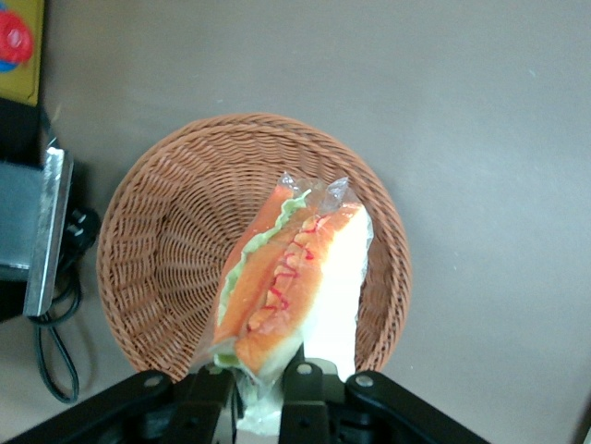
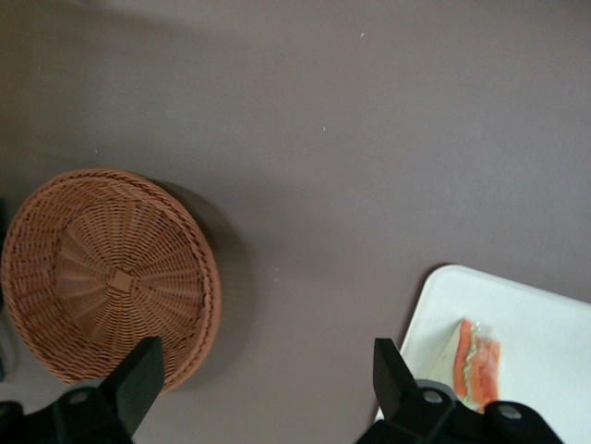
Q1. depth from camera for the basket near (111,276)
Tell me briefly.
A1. Looks like 47 centimetres.

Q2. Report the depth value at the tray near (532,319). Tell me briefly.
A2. Its depth is about 42 centimetres.

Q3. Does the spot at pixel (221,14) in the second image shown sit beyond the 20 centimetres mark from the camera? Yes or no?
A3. yes

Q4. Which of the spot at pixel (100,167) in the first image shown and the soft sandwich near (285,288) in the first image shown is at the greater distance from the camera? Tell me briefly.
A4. It's the spot at pixel (100,167) in the first image shown.

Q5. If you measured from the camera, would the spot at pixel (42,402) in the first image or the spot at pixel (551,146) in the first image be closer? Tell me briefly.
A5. The spot at pixel (551,146) in the first image is closer.

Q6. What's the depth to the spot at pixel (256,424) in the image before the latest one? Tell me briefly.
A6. Maybe 13 centimetres.

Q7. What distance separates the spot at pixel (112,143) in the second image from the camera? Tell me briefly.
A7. The spot at pixel (112,143) in the second image sits about 46 centimetres away.

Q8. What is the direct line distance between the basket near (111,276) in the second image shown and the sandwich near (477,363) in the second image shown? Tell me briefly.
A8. Best guess: 46 centimetres.

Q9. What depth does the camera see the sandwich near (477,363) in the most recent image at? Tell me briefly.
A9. 38 centimetres, roughly.

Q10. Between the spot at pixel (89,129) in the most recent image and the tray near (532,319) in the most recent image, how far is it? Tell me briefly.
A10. approx 60 centimetres

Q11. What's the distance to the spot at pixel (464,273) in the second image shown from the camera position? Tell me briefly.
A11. It's roughly 42 centimetres from the lens.

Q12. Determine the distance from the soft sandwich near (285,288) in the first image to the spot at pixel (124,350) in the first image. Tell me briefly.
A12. Just about 29 centimetres.

